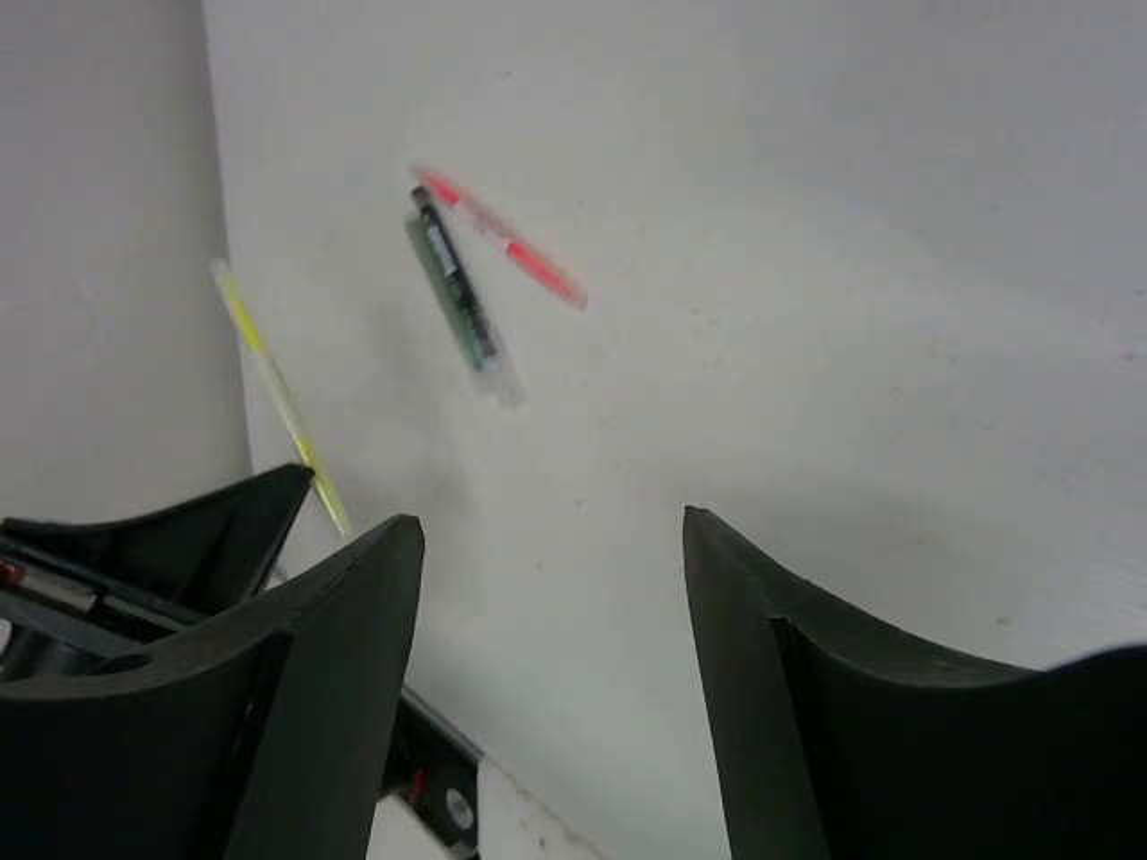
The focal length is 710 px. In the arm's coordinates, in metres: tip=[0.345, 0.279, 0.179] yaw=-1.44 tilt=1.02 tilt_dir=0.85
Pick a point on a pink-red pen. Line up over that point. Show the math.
Pink-red pen: pixel (531, 260)
Where the gripper would land: (871, 434)
Error right in the picture: about -0.172 m
Error up in the picture: about 0.068 m
Picture right, in the arm's axes = (cos(yaw), sin(yaw)) = (cos(-1.44), sin(-1.44)) = (0.130, -0.991)
Picture up, in the arm's axes = (-sin(yaw), cos(yaw)) = (0.991, 0.130)
Move = error right * picture right + error up * picture up = -0.172 * (0.130, -0.991) + 0.068 * (0.991, 0.130) = (0.045, 0.179) m
Target = tip + move = (0.345, 0.279) + (0.045, 0.179) = (0.390, 0.458) m
Length of the move = sqrt(0.045^2 + 0.179^2) = 0.185 m
Already lined up (within 0.02 m)? 0.185 >= 0.02, so no
